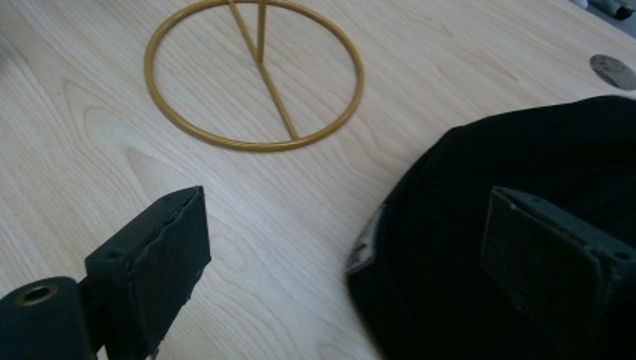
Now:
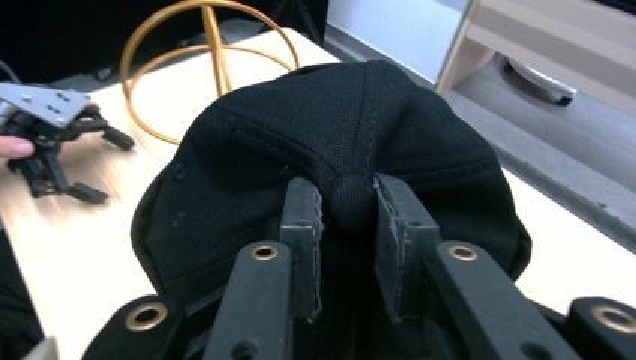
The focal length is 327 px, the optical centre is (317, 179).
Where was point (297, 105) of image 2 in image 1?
moved
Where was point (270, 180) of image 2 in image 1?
moved
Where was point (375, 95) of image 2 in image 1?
moved
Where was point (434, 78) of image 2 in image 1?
out of view
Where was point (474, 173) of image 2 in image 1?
moved
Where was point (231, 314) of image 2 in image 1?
on the gripper
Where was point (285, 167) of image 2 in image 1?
moved
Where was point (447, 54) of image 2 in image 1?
out of view
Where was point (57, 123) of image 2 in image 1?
out of view
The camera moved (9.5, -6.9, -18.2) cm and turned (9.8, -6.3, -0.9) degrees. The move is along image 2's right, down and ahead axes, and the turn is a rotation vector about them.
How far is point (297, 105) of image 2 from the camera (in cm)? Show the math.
In image 1: it moved, so can't triangulate
Depth by eye ≈ 11.9 cm
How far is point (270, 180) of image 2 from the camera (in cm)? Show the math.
In image 1: it moved, so can't triangulate
Depth by eye ≈ 11.7 cm
